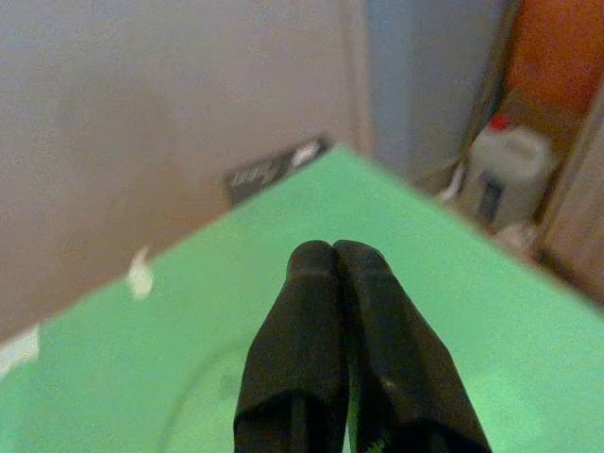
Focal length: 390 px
- Pick the farther one: the surface at (241, 221) or the surface at (525, 319). Answer in a sentence.
- The surface at (241, 221) is further.
- How much distance separates the camera from the surface at (402, 291)? Tell me briefly.
- About 7.5 cm.
- Check whether the surface at (515, 92) lies at a greater depth than the surface at (220, 393). Return a boolean.
- True
